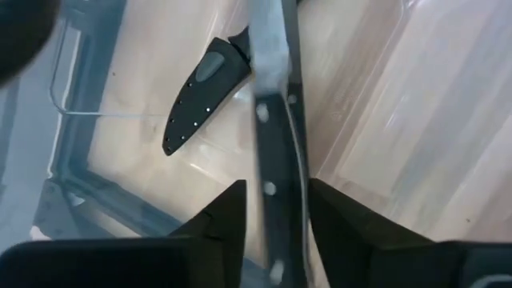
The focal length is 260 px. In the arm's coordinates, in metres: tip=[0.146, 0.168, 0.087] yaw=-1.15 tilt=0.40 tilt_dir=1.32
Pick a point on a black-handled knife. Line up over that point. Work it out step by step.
Black-handled knife: pixel (272, 152)
Going straight down, the gripper lands at: (281, 191)
Error right in the picture ≈ -0.003 m
Error up in the picture ≈ 0.017 m
Picture right, in the arm's axes = (cos(yaw), sin(yaw)) = (cos(-1.15), sin(-1.15)) = (0.408, -0.913)
Picture up, in the arm's axes = (-sin(yaw), cos(yaw)) = (0.913, 0.408)
Move = error right · picture right + error up · picture up = -0.003 · (0.408, -0.913) + 0.017 · (0.913, 0.408) = (0.014, 0.010) m
Goal = tip + move = (0.146, 0.168) + (0.014, 0.010) = (0.160, 0.178) m
Length of the move = √(0.014² + 0.010²) = 0.017 m
Already lined up (within 0.02 m)? 0.017 < 0.02, so yes
